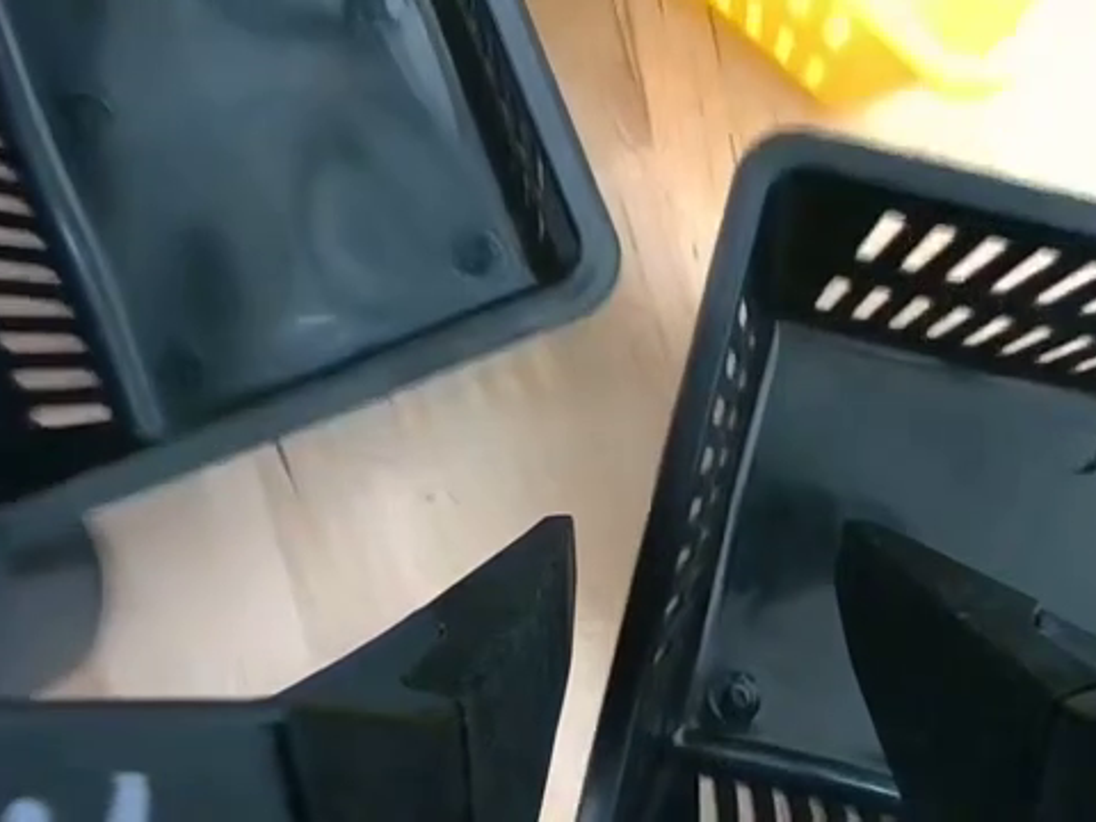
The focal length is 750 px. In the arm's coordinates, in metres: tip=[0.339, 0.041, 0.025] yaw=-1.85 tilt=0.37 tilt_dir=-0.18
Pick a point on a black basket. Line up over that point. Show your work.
Black basket: at (1053, 380)
Where the gripper would land: (710, 518)
Error right in the image ≈ 0.062 m
Error up in the image ≈ 0.025 m
Image right, in the arm's axes = (cos(yaw), sin(yaw)) = (cos(-1.85), sin(-1.85)) = (-0.276, -0.961)
Image up, in the arm's axes = (-sin(yaw), cos(yaw)) = (0.961, -0.276)
Move = error right × image right + error up × image up = 0.062 × (-0.276, -0.961) + 0.025 × (0.961, -0.276) = (0.007, -0.066) m
Target = tip + move = (0.339, 0.041) + (0.007, -0.066) = (0.346, -0.025) m
Length of the move = √(0.007² + (-0.066)²) = 0.066 m
Lined up already (within 0.02 m)? 0.066 ≥ 0.02, so no
